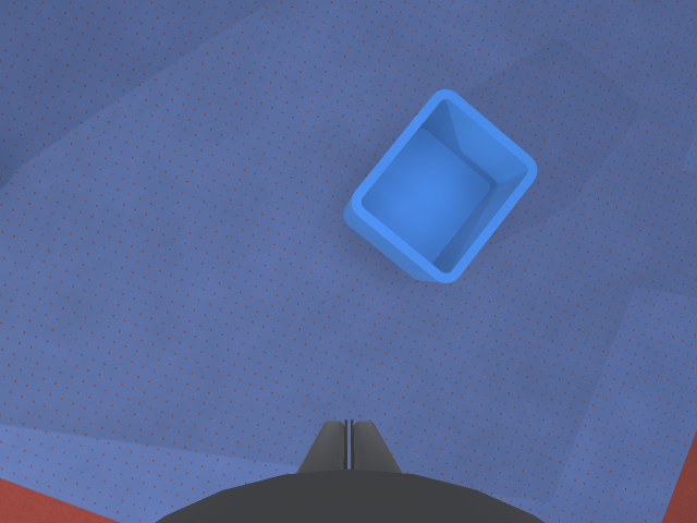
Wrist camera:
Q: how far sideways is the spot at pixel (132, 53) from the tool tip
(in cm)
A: Left by 20cm.
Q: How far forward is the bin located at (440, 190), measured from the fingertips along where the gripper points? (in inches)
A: 13in.
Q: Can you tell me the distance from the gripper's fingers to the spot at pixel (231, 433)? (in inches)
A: 13in.
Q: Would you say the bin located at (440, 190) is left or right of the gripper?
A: Right.
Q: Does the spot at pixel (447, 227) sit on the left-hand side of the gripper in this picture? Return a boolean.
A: False
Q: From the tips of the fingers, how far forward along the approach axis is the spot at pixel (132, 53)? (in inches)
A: 13in.
